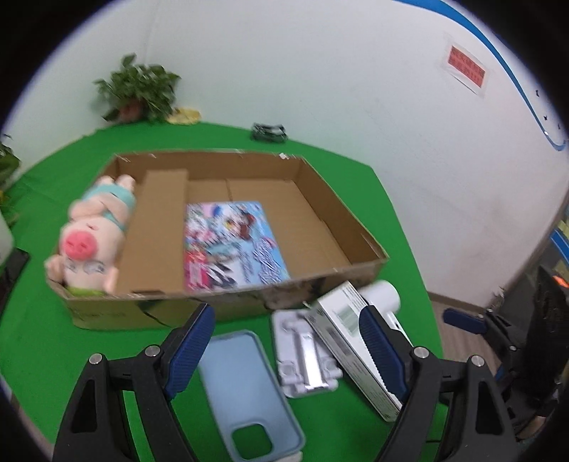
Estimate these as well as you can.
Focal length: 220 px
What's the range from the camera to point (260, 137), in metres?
0.776m
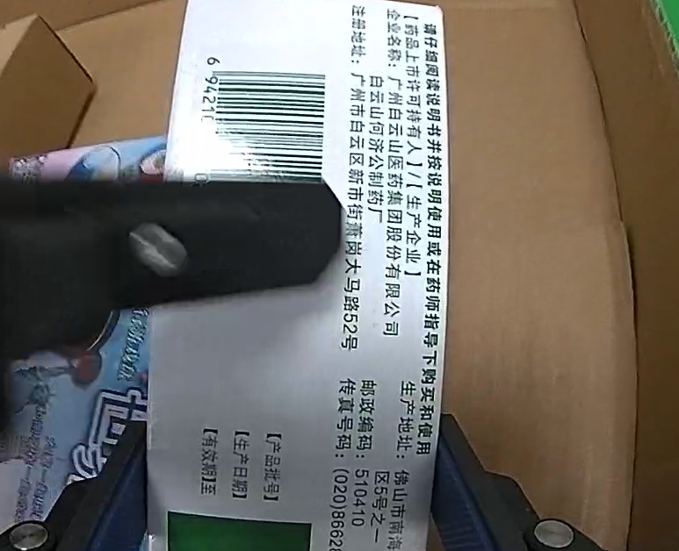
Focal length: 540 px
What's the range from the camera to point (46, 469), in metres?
0.139m
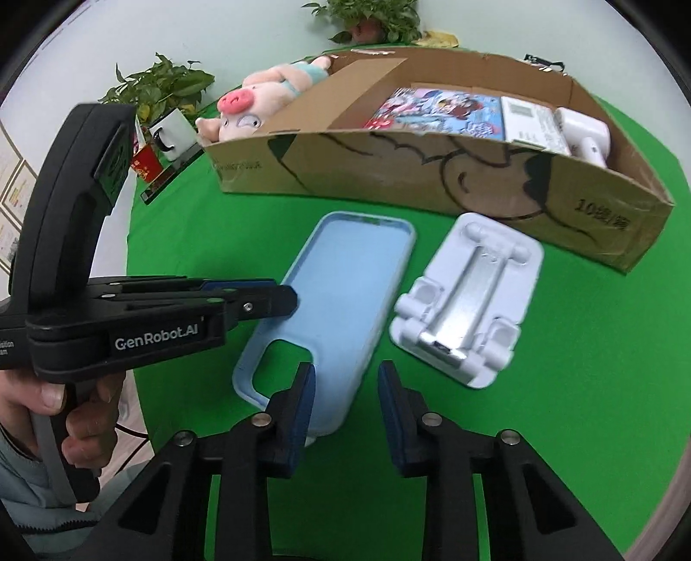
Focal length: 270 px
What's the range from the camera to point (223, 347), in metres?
0.173m
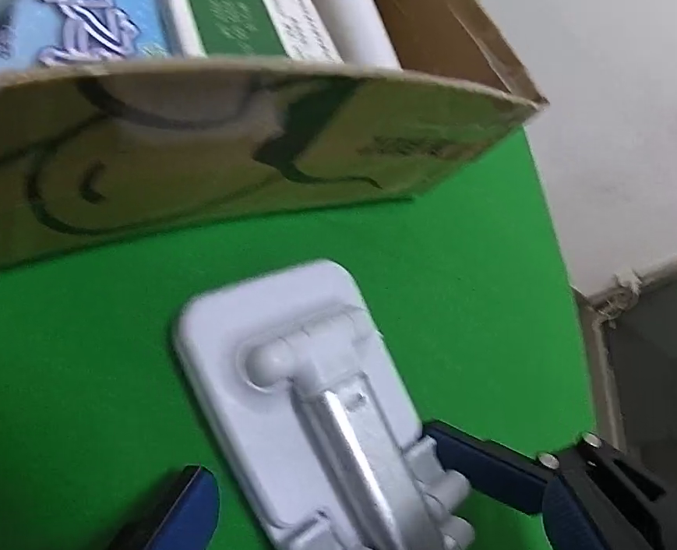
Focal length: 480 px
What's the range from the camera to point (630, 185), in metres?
1.210m
